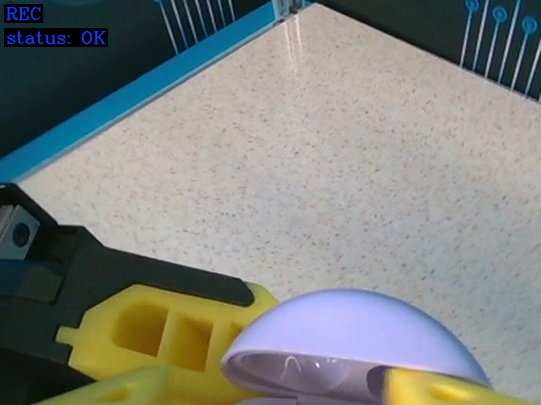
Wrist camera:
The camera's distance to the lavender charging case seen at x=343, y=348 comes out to 0.09 m.
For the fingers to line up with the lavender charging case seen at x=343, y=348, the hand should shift 0.01 m to the right.
